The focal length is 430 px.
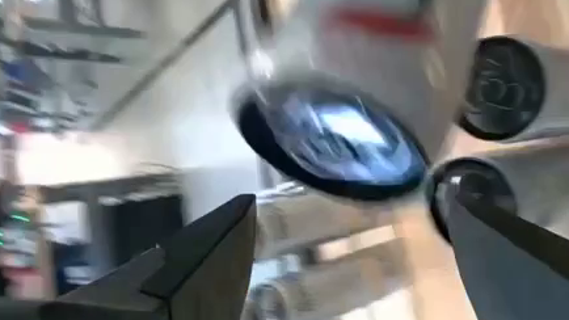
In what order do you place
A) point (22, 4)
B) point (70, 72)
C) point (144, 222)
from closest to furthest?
point (144, 222)
point (22, 4)
point (70, 72)

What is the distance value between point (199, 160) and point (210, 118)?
31.1 cm

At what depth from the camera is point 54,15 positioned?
11.082 feet

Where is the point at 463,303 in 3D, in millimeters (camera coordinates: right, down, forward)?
(176, 141, 409)

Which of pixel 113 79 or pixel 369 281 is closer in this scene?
pixel 369 281

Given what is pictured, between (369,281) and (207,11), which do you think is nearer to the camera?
(369,281)

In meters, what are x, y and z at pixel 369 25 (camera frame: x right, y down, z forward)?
(0.023, -0.037, 0.113)

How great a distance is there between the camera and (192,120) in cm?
286.6

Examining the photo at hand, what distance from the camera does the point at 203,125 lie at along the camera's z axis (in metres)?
2.750

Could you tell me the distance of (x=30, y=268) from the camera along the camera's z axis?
2642 mm

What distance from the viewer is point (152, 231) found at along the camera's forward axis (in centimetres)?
292.0

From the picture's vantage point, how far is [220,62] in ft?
8.249

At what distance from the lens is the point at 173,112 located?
10.194ft

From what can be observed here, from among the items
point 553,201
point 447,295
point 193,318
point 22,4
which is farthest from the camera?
point 22,4

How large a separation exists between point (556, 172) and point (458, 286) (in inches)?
7.59

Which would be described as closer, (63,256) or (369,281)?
(369,281)

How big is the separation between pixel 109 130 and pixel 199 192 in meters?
1.890

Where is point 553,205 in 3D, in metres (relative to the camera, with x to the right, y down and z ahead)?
(0.162, 0.027, 0.241)

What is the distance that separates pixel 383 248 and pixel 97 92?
13.162 ft

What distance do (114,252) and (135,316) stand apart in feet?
9.673

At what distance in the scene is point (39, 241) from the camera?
268.3 centimetres

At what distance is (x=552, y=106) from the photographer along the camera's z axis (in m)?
0.212

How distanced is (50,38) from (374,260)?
369.3 centimetres
